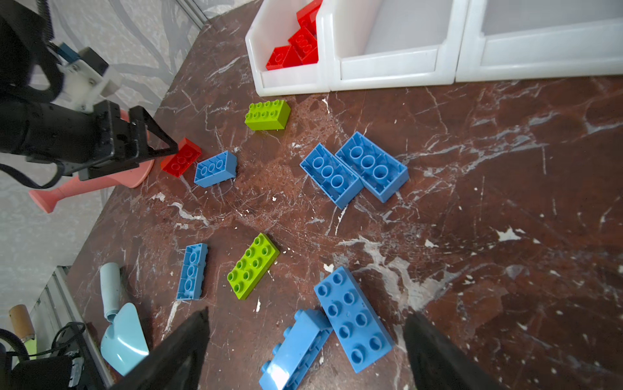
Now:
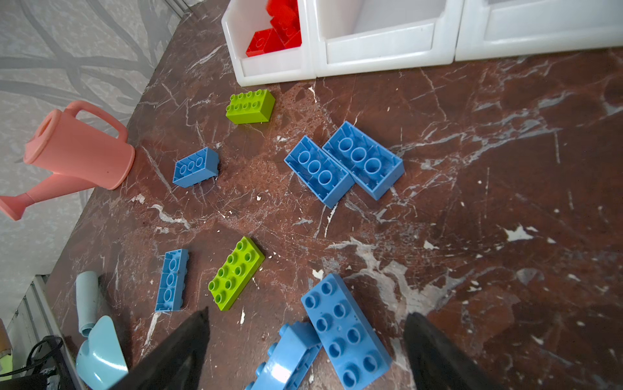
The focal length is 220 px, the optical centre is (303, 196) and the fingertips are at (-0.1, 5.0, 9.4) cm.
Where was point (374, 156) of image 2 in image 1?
[382, 163]
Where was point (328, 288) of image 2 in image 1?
[338, 278]
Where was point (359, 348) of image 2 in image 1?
[365, 330]
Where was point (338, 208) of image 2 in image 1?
[348, 209]
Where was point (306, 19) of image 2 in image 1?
[323, 39]
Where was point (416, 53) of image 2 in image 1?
[421, 74]
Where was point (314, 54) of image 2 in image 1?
[329, 70]
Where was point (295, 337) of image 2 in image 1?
[309, 320]
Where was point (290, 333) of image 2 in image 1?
[304, 316]
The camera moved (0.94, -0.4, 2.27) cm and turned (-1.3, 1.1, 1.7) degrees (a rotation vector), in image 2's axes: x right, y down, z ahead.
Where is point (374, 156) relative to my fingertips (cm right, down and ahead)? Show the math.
In image 1: (382, 163)
Lens distortion: small
With the camera's turn undone = (382, 163) rotated by (1.3, -1.1, -1.7) degrees = (376, 156)
Disparity in x = 376 - 374 = 2 px, too small to triangulate
Estimated depth ≈ 18.4 cm
Right of the camera ≈ 6.0 cm
Down from the camera ≈ -3.2 cm
Offset = (right, down, depth) - fingertips = (6.0, -3.2, 18.4) - (-0.1, 5.0, 9.4) = (6.1, -8.2, 9.0) cm
Between the fingers? no
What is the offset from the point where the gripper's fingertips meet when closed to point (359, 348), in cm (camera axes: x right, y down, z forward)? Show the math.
In image 1: (365, 330)
Lens distortion: small
With the camera's turn undone = (365, 330) rotated by (1.3, -1.1, -1.7) degrees = (363, 321)
Disparity in y = 321 - 348 = -27 px
Pixels from centre = 321 - 196 = 125 px
Depth = (focal length * move down - pixels from centre * move ahead) / disparity = (220 * (-0.4) - 125 * 2.27) / (-27) = (-88 - 283.75) / (-27) = -371.75 / (-27) = 13.8 cm
Right of the camera ≈ 3.5 cm
Down from the camera ≈ 8.9 cm
Offset = (right, down, depth) - fingertips = (3.5, 8.9, 13.8) - (-0.1, 5.0, 9.4) = (3.6, 3.9, 4.4) cm
Between the fingers? no
